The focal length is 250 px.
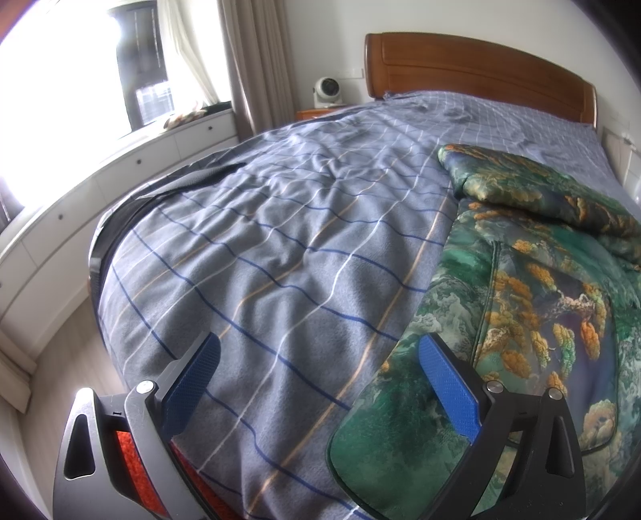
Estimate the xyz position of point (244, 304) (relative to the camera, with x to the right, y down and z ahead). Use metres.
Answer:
(-0.056, 0.029, 0.180)

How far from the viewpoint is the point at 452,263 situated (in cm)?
15.8

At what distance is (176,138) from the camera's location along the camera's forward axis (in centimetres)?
131.2

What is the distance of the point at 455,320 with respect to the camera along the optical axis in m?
0.120

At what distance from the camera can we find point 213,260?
0.701ft

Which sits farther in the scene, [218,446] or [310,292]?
[310,292]

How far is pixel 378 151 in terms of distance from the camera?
422 mm

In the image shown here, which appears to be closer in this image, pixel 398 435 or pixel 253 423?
pixel 398 435

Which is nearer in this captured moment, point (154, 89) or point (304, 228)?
point (304, 228)

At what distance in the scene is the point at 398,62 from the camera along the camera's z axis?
49.01 inches

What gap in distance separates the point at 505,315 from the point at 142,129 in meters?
2.698

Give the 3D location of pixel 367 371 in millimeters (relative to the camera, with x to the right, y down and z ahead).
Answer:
(29, 63, 135)

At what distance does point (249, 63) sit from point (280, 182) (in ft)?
6.041

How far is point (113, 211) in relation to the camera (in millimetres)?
357

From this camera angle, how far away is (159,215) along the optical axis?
30.3 centimetres

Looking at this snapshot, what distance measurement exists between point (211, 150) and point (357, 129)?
145.9 cm

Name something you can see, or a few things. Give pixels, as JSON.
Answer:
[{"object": "jacket", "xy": [533, 304]}]

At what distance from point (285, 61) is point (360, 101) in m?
0.773
